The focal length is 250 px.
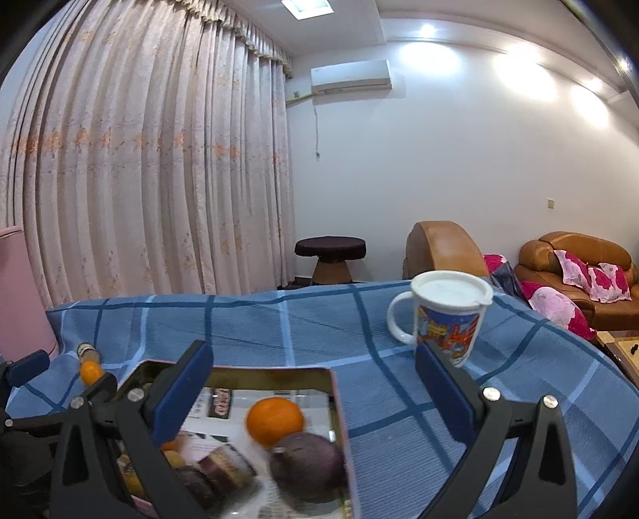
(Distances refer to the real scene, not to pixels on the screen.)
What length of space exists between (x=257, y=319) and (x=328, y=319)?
9.3 cm

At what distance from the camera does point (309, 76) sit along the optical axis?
2039mm

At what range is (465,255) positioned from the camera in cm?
101.9

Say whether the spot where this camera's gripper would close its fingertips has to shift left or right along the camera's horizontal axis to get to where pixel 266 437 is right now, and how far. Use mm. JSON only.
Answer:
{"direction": "left", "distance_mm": 36}

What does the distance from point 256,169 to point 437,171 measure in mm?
1672

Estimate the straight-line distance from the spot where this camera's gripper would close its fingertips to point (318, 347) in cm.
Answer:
17.6

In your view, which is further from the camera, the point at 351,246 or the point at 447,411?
the point at 351,246

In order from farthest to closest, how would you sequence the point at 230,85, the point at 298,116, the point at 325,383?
1. the point at 298,116
2. the point at 230,85
3. the point at 325,383

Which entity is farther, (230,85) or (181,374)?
(230,85)

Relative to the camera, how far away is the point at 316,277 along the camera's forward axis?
2.156 metres

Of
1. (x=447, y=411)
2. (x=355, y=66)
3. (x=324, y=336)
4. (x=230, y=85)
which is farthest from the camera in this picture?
(x=355, y=66)

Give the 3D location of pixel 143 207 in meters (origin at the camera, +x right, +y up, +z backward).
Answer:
(-0.888, 0.347, -1.036)

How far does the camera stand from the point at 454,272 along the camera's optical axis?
275mm

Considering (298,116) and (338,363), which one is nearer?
(338,363)

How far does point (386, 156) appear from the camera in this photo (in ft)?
6.914

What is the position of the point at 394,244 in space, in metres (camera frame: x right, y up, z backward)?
(0.831, 0.291, -2.351)

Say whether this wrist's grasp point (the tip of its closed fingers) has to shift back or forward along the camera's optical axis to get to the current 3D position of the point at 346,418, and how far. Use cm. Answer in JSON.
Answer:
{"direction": "forward", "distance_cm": 6.7}

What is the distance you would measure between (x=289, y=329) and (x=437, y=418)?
0.204m

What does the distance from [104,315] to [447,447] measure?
479 mm

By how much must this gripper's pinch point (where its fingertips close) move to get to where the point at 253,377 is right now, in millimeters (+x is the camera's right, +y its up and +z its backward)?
(-57, -62, -84)

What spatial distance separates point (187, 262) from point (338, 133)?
1.914 meters

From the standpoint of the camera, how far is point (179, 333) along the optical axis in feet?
0.952

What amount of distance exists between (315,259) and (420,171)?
141.9 centimetres

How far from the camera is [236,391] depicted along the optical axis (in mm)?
219

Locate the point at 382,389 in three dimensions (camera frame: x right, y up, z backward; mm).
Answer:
(74, -120, -228)

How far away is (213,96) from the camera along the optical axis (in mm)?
1281

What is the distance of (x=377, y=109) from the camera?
1969 mm
